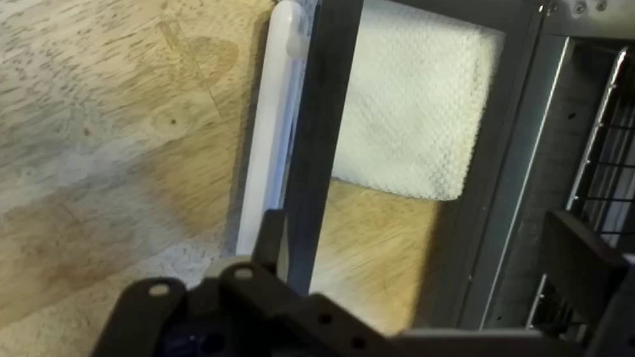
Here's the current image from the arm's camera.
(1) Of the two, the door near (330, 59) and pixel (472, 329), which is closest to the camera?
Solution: The door near (330, 59)
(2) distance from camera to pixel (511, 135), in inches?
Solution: 14 in
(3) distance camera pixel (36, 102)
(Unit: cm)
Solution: 26 cm
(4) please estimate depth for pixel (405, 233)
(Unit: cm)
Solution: 37 cm
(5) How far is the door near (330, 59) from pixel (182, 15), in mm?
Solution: 88 mm
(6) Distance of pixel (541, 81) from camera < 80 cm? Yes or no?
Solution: Yes
